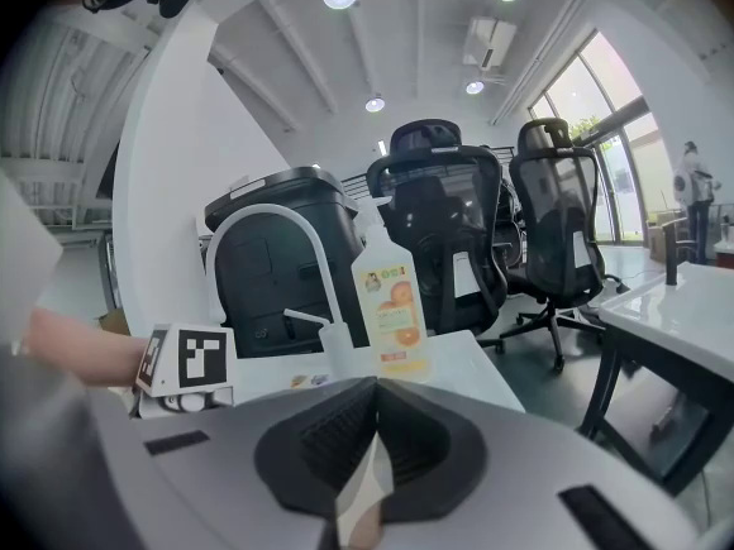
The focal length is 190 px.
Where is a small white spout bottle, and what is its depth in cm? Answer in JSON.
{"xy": [384, 271], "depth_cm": 28.1}
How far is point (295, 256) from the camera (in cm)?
56.0
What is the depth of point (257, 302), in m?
0.575
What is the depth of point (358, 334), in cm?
61.7
